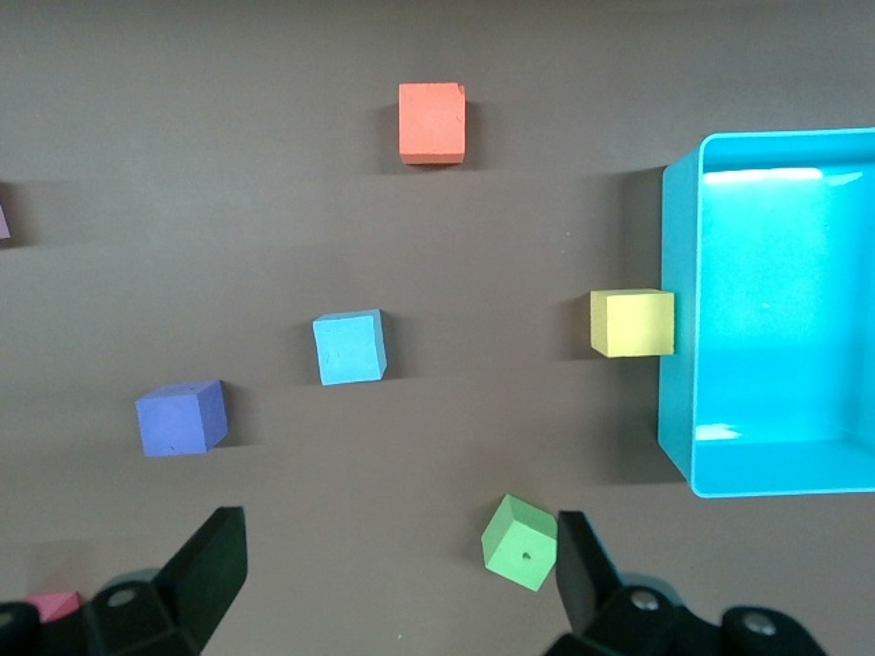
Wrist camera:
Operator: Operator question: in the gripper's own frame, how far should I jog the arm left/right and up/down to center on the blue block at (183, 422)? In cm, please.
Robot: left: 23.6 cm, down: 7.1 cm
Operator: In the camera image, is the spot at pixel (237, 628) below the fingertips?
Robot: yes
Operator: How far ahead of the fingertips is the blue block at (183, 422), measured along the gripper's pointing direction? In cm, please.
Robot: approximately 34.5 cm
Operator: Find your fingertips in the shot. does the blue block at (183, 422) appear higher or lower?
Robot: higher
